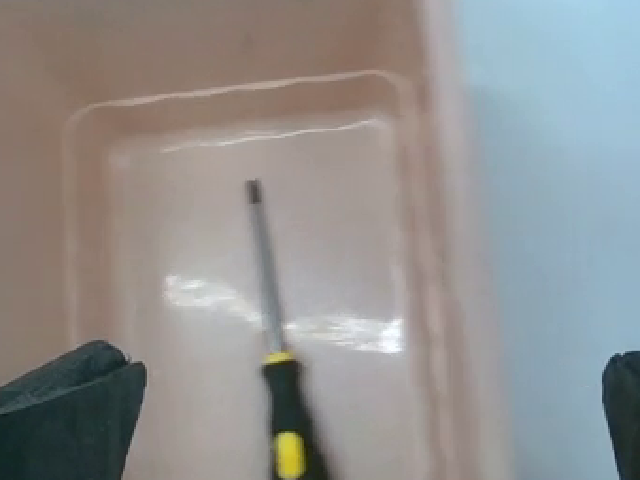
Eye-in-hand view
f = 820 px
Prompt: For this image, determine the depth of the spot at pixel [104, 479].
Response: 0.135 metres.

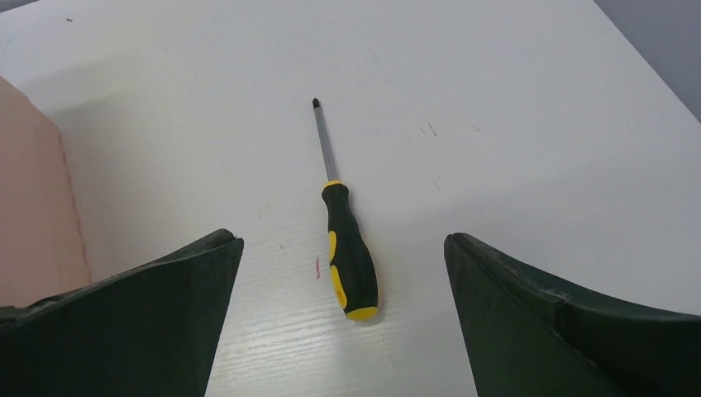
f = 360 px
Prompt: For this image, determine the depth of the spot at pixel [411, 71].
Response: 0.323 metres.

